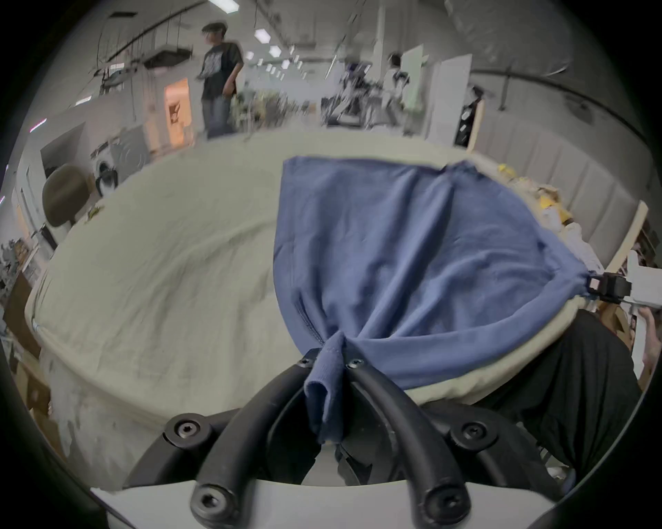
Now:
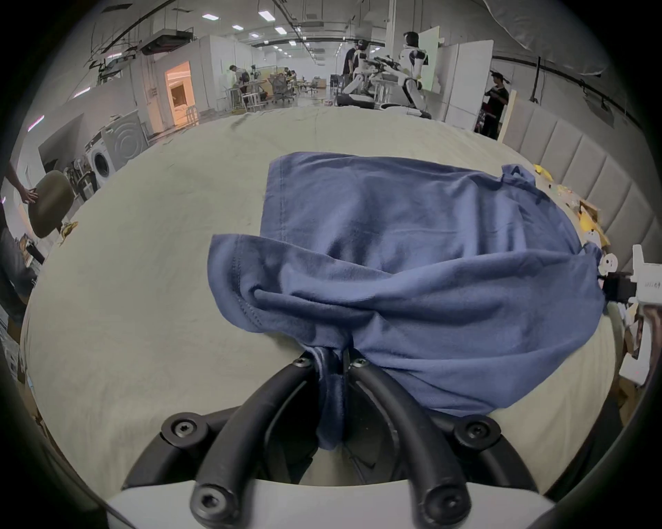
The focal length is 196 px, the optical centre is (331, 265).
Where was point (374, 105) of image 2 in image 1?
[362, 125]
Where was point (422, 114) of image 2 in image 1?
[405, 132]
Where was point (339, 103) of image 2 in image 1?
[329, 124]
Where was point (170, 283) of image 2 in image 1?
[231, 205]
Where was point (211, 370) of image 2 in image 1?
[260, 227]
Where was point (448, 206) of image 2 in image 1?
[391, 177]
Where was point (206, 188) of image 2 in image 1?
[242, 172]
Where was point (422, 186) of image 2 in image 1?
[376, 168]
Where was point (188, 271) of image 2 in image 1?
[243, 200]
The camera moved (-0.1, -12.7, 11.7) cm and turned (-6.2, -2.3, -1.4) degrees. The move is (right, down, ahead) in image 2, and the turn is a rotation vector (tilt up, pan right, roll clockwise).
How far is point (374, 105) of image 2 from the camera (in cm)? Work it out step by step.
In image 1: (362, 125)
Lens distortion: too large to triangulate
Depth by eye ≈ 278.0 cm
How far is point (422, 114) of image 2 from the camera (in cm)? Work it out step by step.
In image 1: (405, 132)
Lens distortion: too large to triangulate
Depth by eye ≈ 195.6 cm
